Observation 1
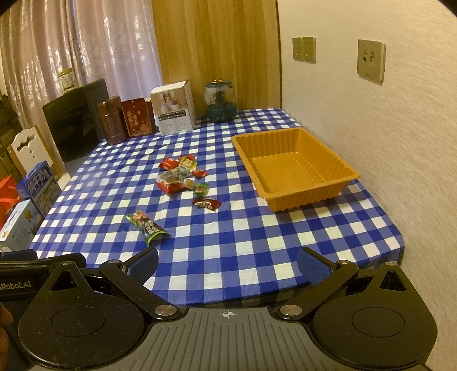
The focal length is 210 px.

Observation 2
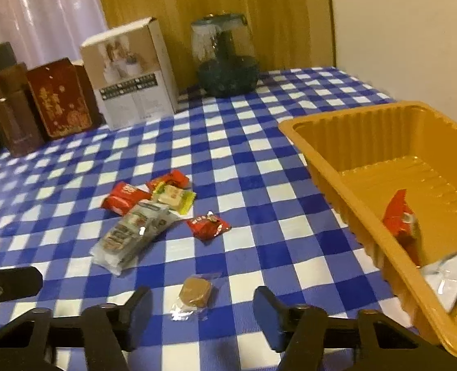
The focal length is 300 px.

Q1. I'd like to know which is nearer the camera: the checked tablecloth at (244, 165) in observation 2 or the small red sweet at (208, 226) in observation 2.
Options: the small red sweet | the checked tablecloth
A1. the small red sweet

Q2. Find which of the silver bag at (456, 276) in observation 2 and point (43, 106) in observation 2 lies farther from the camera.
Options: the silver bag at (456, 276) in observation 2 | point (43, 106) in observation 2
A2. point (43, 106) in observation 2

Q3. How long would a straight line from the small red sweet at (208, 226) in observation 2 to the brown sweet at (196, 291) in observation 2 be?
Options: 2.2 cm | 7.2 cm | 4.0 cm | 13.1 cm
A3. 7.2 cm

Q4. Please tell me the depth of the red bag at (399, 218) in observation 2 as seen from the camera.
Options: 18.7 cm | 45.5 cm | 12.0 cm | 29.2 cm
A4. 18.7 cm

